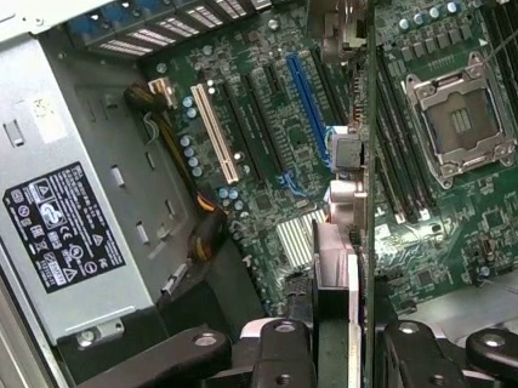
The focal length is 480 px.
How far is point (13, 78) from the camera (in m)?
0.257
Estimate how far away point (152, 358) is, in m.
0.097
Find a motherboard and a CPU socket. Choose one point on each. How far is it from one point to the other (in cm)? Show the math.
Motherboard: pixel (478, 201), depth ≈ 41.3 cm
CPU socket: pixel (457, 110), depth ≈ 40.2 cm
Difference in the image plane ≈ 8.1 cm
Depth difference = 41.3 - 40.2 = 1.1 cm
Total distance = √(difference in the image plane² + depth difference²) = √(8.1² + 1.1²) = 8.2 cm
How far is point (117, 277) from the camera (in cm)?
27.2
